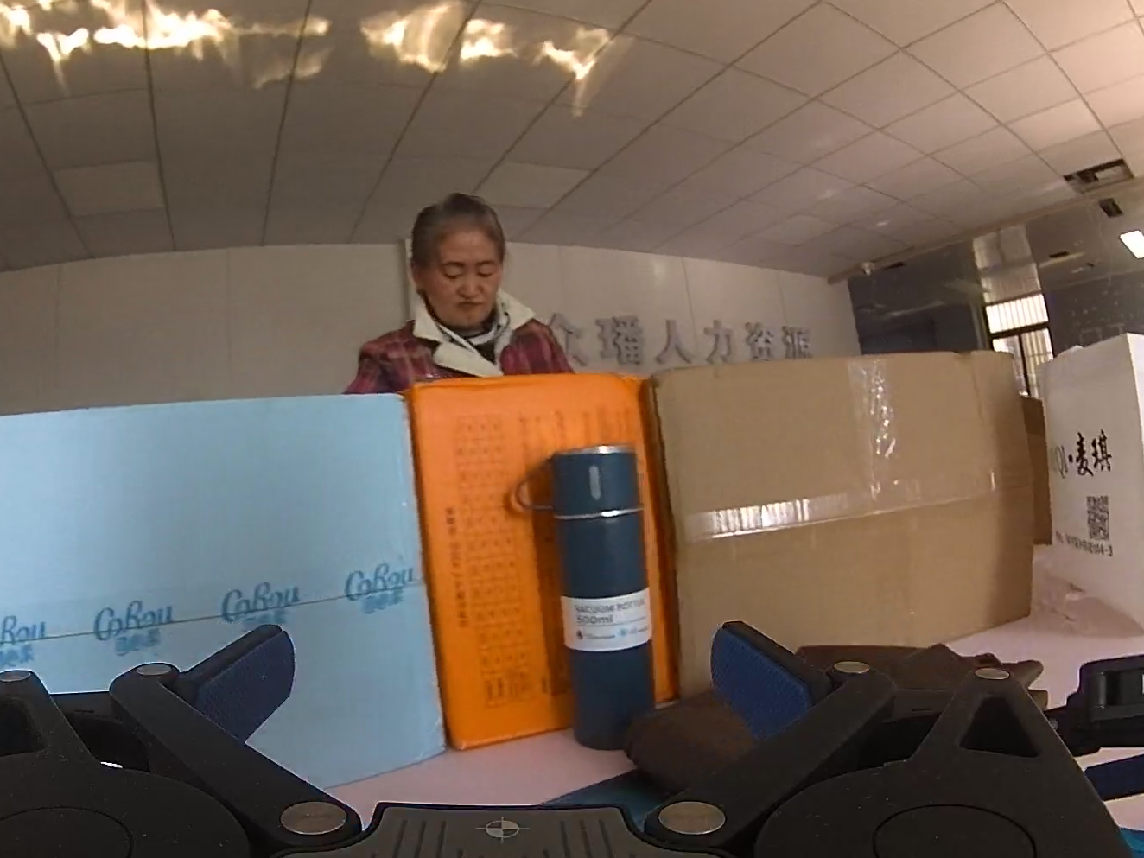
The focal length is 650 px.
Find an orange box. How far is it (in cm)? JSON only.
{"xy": [486, 552], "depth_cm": 49.6}
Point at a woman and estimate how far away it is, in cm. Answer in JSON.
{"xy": [460, 310], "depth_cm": 116.8}
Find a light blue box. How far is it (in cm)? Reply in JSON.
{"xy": [106, 587], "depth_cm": 34.6}
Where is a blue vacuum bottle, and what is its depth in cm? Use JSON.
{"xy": [603, 595], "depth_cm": 45.2}
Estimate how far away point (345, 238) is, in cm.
409.4
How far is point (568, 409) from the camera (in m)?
0.528
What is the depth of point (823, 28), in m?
2.028
